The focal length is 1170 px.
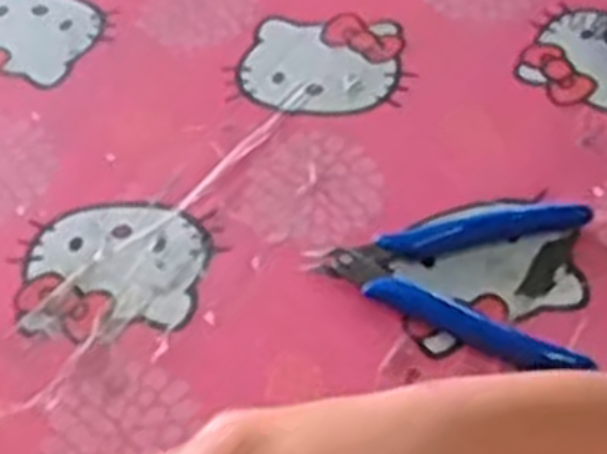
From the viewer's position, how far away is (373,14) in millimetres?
611

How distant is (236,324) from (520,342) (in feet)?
0.382

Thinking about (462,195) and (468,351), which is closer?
(468,351)

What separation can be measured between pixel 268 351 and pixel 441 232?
0.095 m

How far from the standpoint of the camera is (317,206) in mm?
532

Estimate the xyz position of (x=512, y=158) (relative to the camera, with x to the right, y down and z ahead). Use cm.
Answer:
(9.8, -3.2, 54.9)

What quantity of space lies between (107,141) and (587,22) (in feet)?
0.823

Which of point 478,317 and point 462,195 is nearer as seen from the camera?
point 478,317

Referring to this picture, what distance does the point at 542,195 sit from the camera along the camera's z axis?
532mm

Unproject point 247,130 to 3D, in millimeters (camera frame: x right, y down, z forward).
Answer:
(-27, -47, 562)

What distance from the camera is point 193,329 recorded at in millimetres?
489

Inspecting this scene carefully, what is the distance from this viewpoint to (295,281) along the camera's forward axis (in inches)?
19.74

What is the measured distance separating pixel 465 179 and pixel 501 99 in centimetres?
5.6

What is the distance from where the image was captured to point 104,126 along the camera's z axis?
0.568 m

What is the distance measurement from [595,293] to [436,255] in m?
0.069

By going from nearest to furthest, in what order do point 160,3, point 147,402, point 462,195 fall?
point 147,402 → point 462,195 → point 160,3

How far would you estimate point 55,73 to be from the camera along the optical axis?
0.588 meters

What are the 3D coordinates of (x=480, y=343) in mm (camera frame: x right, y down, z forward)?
(72, 47, 479)

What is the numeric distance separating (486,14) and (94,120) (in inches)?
8.31

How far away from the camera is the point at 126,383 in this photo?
47.3cm

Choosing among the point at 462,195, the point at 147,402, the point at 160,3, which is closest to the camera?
the point at 147,402

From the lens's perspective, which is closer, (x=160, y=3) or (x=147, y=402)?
(x=147, y=402)

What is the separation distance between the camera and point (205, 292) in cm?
50.2
